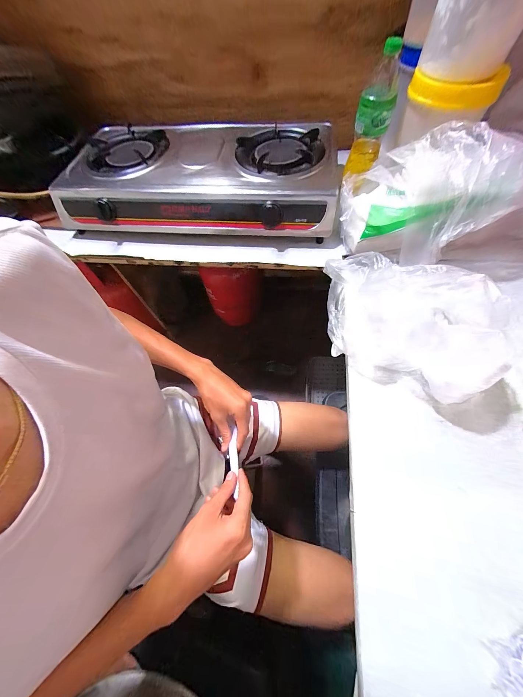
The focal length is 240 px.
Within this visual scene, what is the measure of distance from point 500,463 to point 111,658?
555mm

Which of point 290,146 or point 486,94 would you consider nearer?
point 486,94

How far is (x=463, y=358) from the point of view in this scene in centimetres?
36.5

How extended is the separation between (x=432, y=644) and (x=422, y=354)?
37.5 cm

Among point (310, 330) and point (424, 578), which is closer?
point (424, 578)

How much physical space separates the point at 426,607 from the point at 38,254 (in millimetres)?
590

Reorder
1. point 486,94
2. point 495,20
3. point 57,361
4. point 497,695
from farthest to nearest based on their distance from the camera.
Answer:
point 486,94 > point 495,20 > point 497,695 > point 57,361

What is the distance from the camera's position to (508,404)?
408mm

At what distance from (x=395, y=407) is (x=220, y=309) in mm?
915

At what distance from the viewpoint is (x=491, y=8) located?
35.0 cm

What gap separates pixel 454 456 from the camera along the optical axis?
1.257ft

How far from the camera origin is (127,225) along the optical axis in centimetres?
61.4

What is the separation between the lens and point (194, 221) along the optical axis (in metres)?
0.59

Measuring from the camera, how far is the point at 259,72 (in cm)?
73.4

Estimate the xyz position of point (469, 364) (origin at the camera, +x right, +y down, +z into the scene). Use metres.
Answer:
(0.312, 0.023, 0.359)

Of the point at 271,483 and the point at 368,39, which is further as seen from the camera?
the point at 271,483

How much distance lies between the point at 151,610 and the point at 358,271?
0.58 m

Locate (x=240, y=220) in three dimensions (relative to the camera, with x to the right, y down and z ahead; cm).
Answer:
(-5.1, -30.8, 57.5)

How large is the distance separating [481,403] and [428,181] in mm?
405

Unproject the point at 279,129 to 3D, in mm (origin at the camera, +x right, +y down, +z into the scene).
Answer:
(48, -590, 647)

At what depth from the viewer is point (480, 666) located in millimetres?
281

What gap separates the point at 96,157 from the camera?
0.64 meters

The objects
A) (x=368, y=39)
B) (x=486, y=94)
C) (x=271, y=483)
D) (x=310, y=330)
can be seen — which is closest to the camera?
(x=486, y=94)
